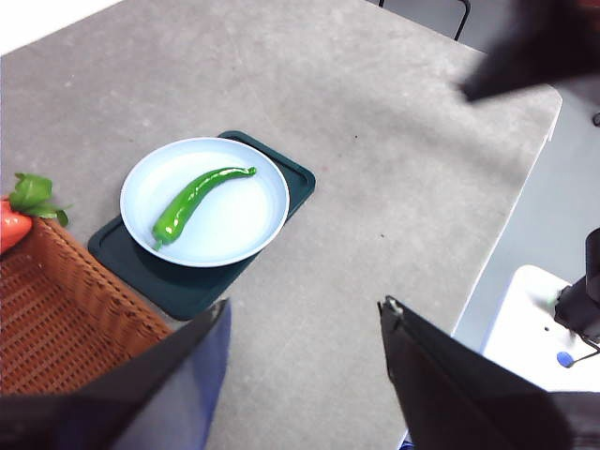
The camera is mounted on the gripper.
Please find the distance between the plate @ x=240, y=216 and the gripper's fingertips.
41.7 centimetres.
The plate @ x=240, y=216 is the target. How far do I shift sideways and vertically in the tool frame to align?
8.4 centimetres left, then 10.6 centimetres down.
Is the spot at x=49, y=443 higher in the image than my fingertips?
Nope.
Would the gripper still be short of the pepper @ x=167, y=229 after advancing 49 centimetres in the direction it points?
Nope.
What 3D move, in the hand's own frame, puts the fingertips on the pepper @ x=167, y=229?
16.1 centimetres left, then 10.4 centimetres down, then 34.4 centimetres forward.
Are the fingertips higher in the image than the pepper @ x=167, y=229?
Nope.
